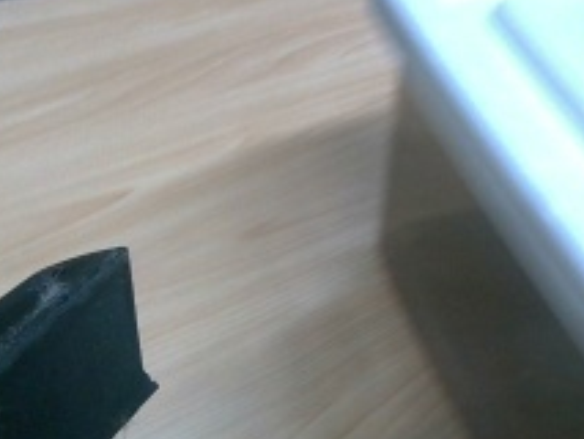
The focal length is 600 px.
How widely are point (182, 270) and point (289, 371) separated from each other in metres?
0.070

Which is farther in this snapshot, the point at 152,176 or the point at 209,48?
the point at 209,48

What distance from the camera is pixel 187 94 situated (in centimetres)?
36.2

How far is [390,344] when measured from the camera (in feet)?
0.837

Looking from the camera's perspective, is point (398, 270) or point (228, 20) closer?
point (398, 270)

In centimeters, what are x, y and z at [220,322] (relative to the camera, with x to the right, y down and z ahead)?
(-3.0, 4.4, 25.9)

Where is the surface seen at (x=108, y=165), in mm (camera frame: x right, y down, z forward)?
(-92, -27, 318)

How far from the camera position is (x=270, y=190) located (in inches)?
12.35

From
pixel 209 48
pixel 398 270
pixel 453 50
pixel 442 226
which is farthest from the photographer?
pixel 209 48

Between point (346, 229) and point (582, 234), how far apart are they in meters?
0.163

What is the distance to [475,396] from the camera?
240 mm

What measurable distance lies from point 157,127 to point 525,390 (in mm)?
234

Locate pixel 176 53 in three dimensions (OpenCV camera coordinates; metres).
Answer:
(-0.070, -0.103, 0.389)

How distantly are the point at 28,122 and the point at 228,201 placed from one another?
119 mm

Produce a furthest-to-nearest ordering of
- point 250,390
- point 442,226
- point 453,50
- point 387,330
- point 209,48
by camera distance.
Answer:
point 209,48 → point 442,226 → point 387,330 → point 250,390 → point 453,50

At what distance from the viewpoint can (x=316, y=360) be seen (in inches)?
9.76

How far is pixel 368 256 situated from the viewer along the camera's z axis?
0.287 m

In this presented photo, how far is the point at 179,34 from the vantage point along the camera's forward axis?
0.403 meters

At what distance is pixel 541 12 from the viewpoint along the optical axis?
0.671 ft

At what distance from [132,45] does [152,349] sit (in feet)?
0.720

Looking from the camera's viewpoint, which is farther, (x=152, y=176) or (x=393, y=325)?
(x=152, y=176)

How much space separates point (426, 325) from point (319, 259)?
2.35 inches

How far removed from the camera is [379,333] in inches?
10.17
